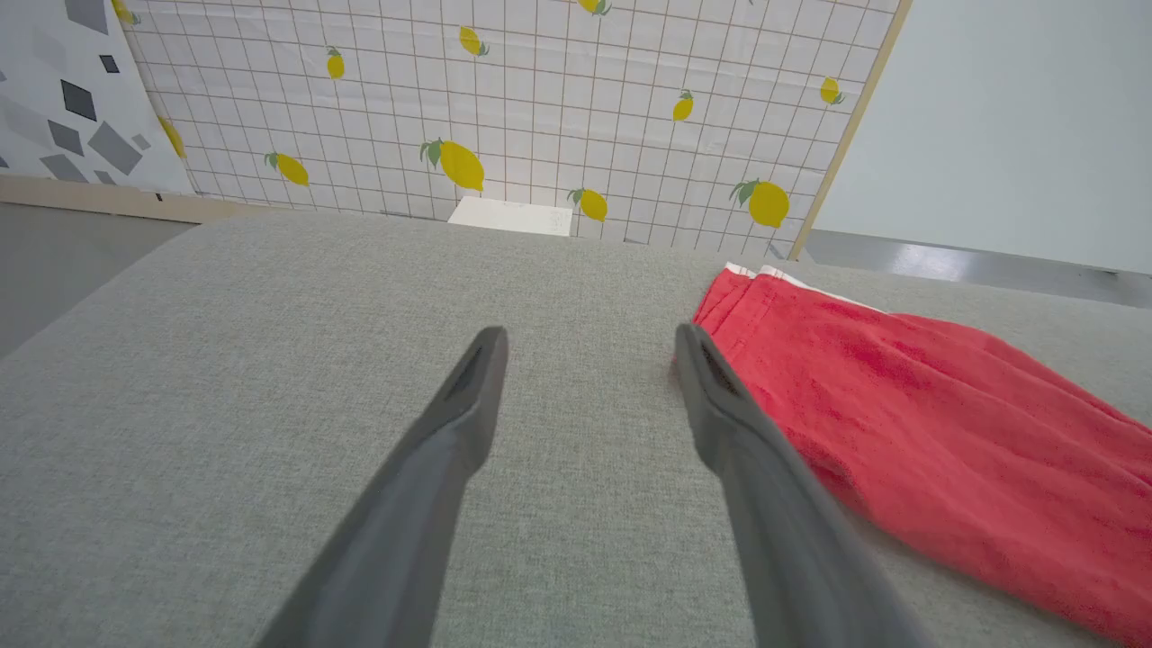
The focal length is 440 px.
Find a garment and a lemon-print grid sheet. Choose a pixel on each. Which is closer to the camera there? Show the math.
Garment: pixel (919, 423), depth ≈ 20.8 cm
Lemon-print grid sheet: pixel (505, 99), depth ≈ 75.3 cm
Compare the depths: 20.8 < 75.3
Answer: garment
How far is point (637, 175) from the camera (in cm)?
82.2
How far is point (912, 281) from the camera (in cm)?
36.9
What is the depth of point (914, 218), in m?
1.03
